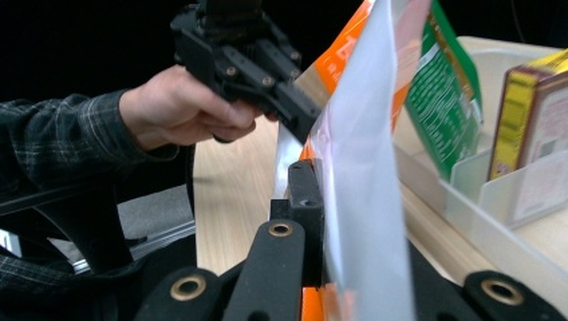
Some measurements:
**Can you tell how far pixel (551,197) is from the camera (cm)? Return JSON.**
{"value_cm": 21.6}

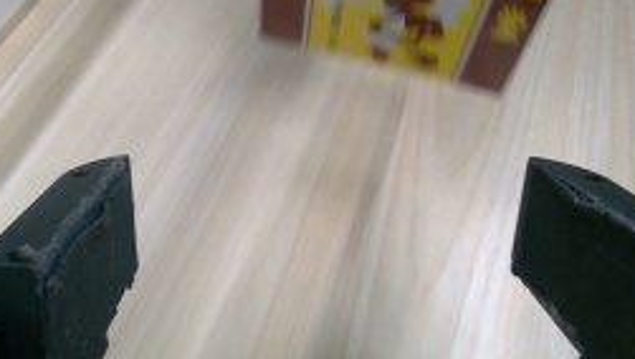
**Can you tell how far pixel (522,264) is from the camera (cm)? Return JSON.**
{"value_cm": 9.8}

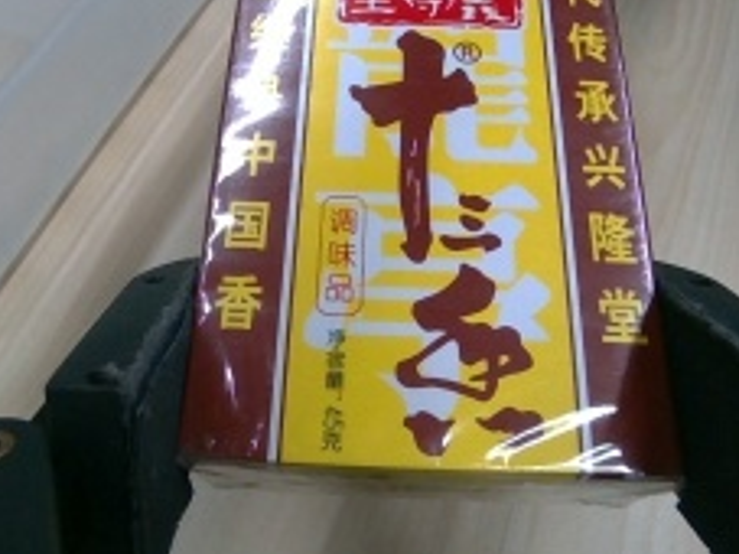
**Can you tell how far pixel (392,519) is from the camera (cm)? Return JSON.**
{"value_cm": 15.3}

